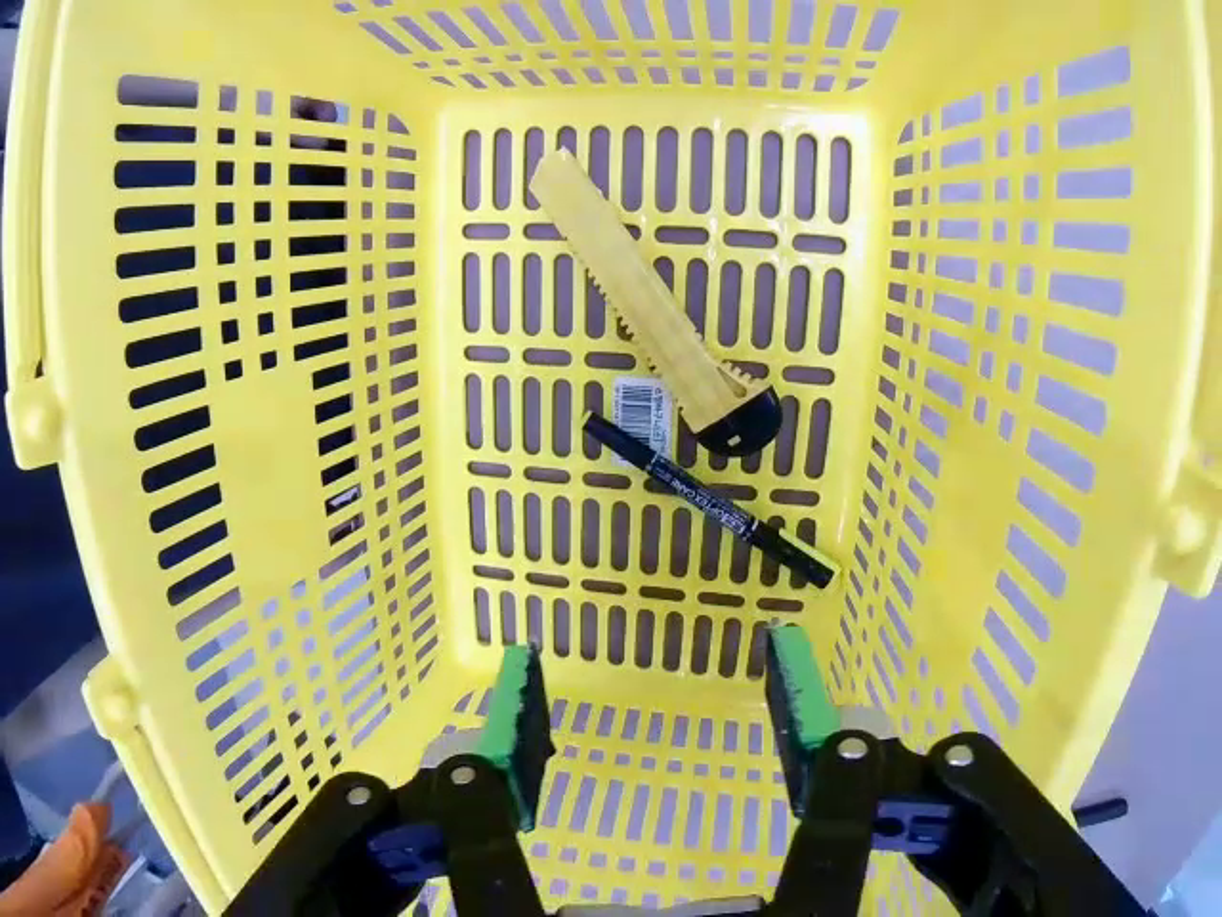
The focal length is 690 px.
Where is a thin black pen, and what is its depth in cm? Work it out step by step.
Position in the image: (707, 501)
Opposite edges: (588, 419), (829, 581)
Size in the image = sqrt((829 - 588)**2 + (581 - 419)**2) = 290 px
Physical size ~ 12.6 cm
Depth = focal length * physical size / size in the image = 690 * 12.6 / 290 = 30.0 cm
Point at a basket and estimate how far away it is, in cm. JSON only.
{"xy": [251, 478], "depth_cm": 20.2}
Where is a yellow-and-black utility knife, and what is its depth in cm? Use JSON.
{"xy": [642, 304], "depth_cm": 26.5}
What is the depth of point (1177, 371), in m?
0.087
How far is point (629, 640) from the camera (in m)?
0.329
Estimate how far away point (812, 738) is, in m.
0.107
